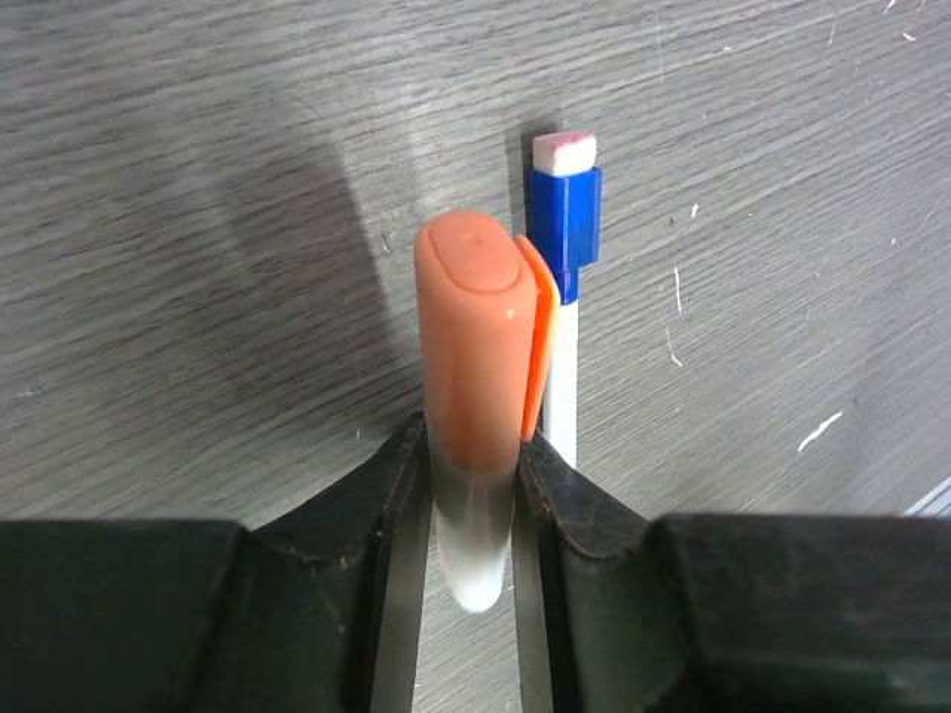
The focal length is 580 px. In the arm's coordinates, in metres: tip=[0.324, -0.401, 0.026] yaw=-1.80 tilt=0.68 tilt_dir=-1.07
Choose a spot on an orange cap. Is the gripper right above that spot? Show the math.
Orange cap: pixel (486, 290)
Spot straight below the gripper: (454, 412)
Gap right in the image ≈ -0.027 m (measured in the arm's xy plane; from this camera angle, the point appears right of the landing spot)
Gap up in the image ≈ 0.056 m
Image right, in the arm's axes = (cos(yaw), sin(yaw)) = (cos(-1.80), sin(-1.80)) = (-0.227, -0.974)
Image up, in the arm's axes = (-sin(yaw), cos(yaw)) = (0.974, -0.227)
Move = gap right × image right + gap up × image up = -0.027 × (-0.227, -0.974) + 0.056 × (0.974, -0.227) = (0.061, 0.014) m
Goal = tip + move = (0.324, -0.401) + (0.061, 0.014) = (0.385, -0.387) m
Length of the move = √(0.061² + 0.014²) = 0.063 m
Lined up (within 0.02 m)? 0.063 ≥ 0.02, so no
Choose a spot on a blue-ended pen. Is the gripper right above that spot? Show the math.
Blue-ended pen: pixel (562, 177)
Spot straight below the gripper: (454, 412)
Gap right in the image ≈ 0.018 m
Gap up in the image ≈ 0.061 m
Image right, in the arm's axes = (cos(yaw), sin(yaw)) = (cos(-1.80), sin(-1.80)) = (-0.227, -0.974)
Image up, in the arm's axes = (-sin(yaw), cos(yaw)) = (0.974, -0.227)
Move = gap right × image right + gap up × image up = 0.018 × (-0.227, -0.974) + 0.061 × (0.974, -0.227) = (0.055, -0.031) m
Goal = tip + move = (0.324, -0.401) + (0.055, -0.031) = (0.379, -0.432) m
Length of the move = √(0.055² + (-0.031)²) = 0.063 m
Lined up (within 0.02 m)? 0.063 ≥ 0.02, so no
